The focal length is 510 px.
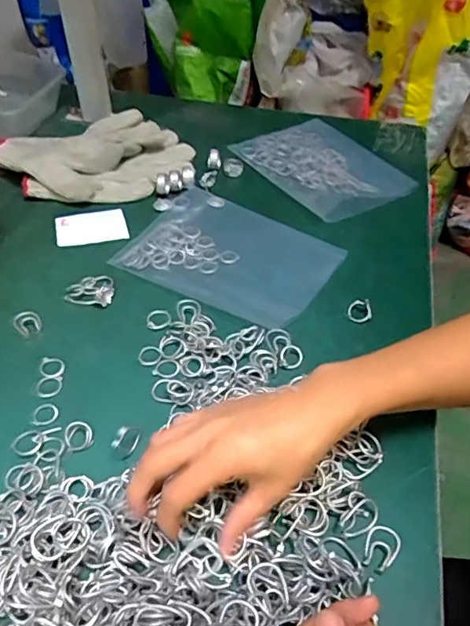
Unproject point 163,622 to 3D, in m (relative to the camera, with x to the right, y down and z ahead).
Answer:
(-0.040, 0.173, 0.271)

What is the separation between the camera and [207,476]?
29.0 cm

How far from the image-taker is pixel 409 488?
0.364 meters

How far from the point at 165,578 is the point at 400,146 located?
0.608m

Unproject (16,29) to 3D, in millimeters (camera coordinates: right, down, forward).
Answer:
(-874, -1125, 2228)

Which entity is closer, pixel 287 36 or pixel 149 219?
pixel 149 219

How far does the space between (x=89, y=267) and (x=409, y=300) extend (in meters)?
0.316

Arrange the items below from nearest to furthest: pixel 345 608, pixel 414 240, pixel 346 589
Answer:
pixel 345 608 → pixel 346 589 → pixel 414 240

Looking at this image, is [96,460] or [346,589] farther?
[96,460]

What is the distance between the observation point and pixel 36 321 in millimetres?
474

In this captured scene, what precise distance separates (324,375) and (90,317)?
24.3 centimetres

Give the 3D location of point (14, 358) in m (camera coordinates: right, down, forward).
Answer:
(-0.190, 0.040, 0.447)

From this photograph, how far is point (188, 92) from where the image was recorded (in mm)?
1628

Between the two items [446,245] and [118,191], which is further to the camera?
[446,245]

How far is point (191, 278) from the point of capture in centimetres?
52.1

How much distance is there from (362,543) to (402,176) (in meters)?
0.449

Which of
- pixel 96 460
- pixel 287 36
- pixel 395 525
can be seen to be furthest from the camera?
pixel 287 36

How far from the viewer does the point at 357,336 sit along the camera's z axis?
0.467m

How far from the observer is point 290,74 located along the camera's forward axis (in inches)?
57.29

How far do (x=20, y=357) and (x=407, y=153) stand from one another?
532 mm

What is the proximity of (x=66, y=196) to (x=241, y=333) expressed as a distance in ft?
0.922

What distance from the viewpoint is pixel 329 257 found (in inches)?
21.04

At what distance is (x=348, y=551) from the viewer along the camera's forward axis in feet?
1.079
